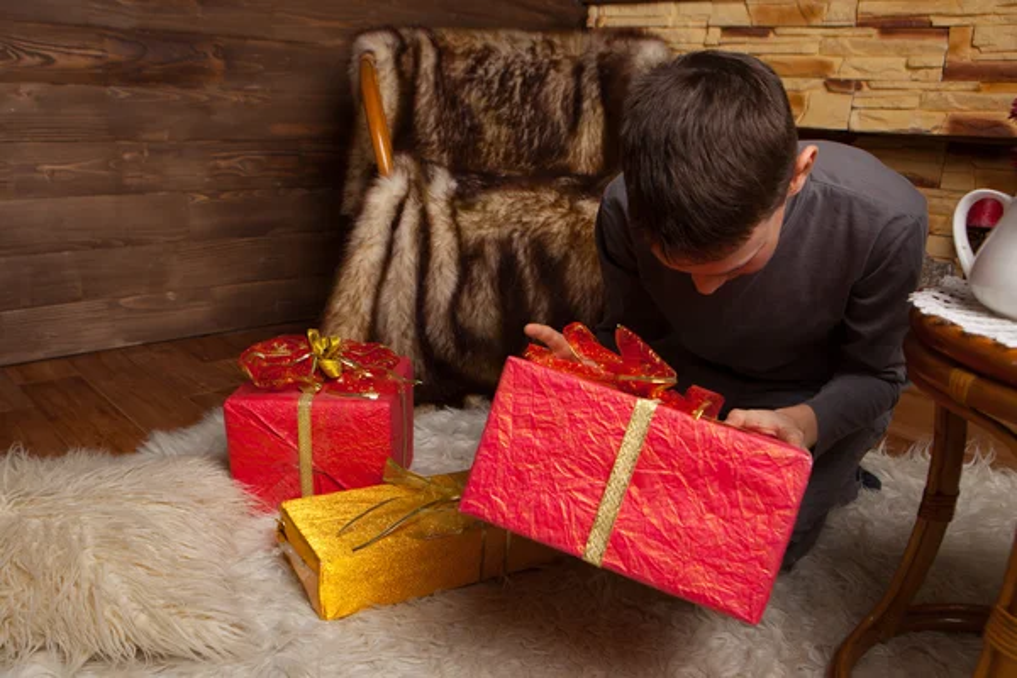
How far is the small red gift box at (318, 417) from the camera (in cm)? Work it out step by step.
Endpoints: (223, 417), (413, 417)
True size ≈ 28.5 cm
Size in pixels = 413 − 223 = 190 px
Focal length ≈ 810 px
Depth = focal length × true size / size in pixels = 810 × 28.5 / 190 = 121.5 cm
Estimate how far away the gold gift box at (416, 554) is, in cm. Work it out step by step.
Endpoints: (316, 613), (557, 552)
True size ≈ 32.3 cm
Size in pixels = √((557 − 316)² + (613 − 552)²) = 249 px
Depth = focal length × true size / size in pixels = 810 × 32.3 / 249 = 105.1 cm
